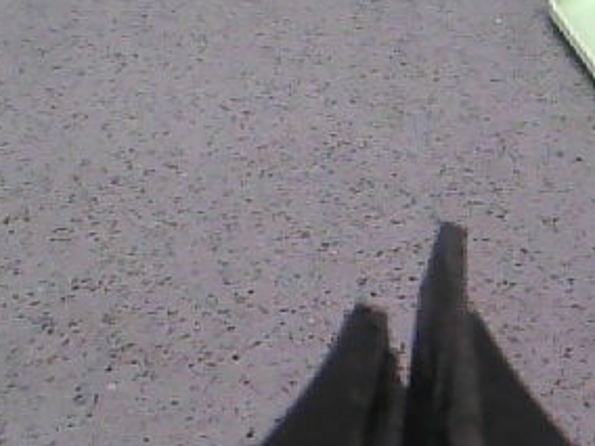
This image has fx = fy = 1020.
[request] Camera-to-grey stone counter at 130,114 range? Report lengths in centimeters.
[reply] 47.9
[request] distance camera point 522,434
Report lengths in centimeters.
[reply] 9.0
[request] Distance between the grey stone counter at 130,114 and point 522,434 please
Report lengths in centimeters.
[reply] 40.6
